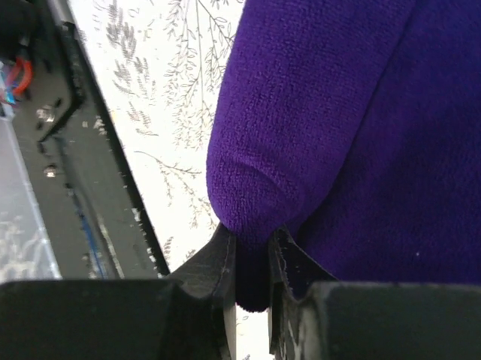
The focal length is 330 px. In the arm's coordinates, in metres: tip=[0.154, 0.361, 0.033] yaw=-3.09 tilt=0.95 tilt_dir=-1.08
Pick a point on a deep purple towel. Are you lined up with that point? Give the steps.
Deep purple towel: at (391, 144)
Where the gripper would land if lowered straight down: (271, 216)
Error right in the image ≈ 0.056 m
Error up in the image ≈ 0.034 m
Image right, in the arm's axes = (cos(yaw), sin(yaw)) = (cos(-3.09), sin(-3.09)) = (-0.999, -0.052)
Image up, in the arm's axes = (-sin(yaw), cos(yaw)) = (0.052, -0.999)
Move = error right × image right + error up × image up = 0.056 × (-0.999, -0.052) + 0.034 × (0.052, -0.999) = (-0.054, -0.037) m
New position = tip + move = (0.154, 0.361) + (-0.054, -0.037) = (0.100, 0.324) m
Length of the move = √((-0.054)² + (-0.037)²) = 0.065 m
Lined up (within 0.02 m)? 0.065 ≥ 0.02, so no
